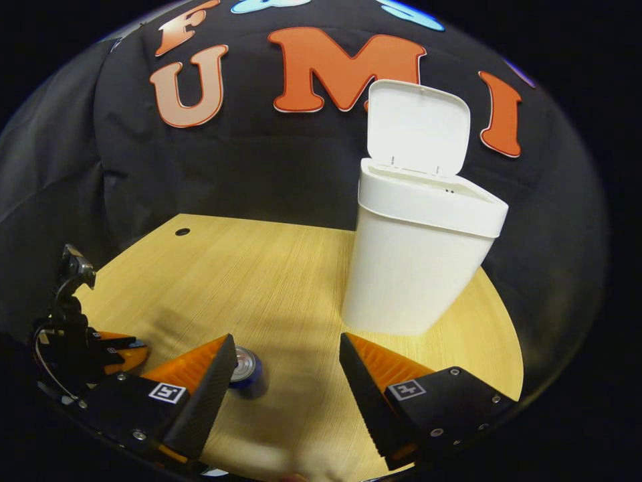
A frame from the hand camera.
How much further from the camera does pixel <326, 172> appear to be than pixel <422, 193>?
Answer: Around 289 millimeters, I think.
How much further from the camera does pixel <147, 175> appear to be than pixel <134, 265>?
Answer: Around 127 millimeters, I think.
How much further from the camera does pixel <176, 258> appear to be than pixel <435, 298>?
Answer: Around 152 millimeters, I think.
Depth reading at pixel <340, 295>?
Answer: I'd estimate 389 millimeters.
